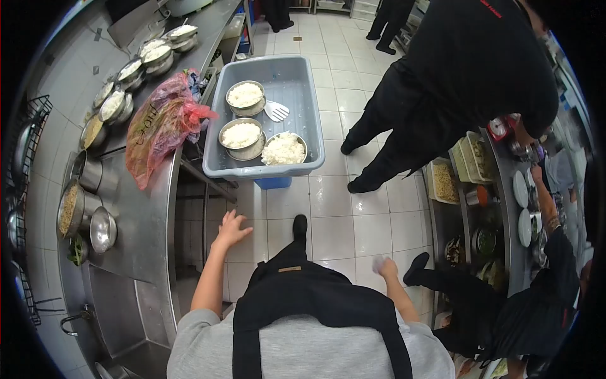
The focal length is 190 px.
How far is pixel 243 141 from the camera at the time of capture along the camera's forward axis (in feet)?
2.216

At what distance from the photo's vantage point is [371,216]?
131.7cm

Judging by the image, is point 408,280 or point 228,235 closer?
point 228,235

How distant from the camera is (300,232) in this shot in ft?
3.978

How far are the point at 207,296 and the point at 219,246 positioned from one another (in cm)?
12.9

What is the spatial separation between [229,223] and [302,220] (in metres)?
0.800

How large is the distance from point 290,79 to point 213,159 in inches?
22.61

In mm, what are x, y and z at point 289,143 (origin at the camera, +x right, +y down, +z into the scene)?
(-52, -202, 713)

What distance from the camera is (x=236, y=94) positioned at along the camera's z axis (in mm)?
730

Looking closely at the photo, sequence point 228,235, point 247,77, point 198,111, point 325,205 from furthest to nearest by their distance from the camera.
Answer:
point 325,205, point 247,77, point 198,111, point 228,235

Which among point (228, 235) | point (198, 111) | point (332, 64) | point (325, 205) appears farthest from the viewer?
point (332, 64)

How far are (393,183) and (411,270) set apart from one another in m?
0.683

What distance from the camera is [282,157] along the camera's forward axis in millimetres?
698

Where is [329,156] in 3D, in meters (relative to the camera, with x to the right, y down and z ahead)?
(0.198, -0.305, 1.445)

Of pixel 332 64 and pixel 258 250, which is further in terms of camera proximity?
pixel 332 64

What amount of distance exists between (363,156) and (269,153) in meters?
0.925

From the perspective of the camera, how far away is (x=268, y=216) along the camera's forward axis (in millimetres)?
1280

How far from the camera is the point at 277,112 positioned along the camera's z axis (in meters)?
0.842

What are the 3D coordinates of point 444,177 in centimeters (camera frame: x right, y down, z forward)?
(102.7, -14.2, 114.1)

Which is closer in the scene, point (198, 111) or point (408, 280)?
point (198, 111)

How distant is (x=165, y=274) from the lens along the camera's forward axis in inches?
17.19

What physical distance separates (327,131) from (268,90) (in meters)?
0.712

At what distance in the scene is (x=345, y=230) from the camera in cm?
128.9
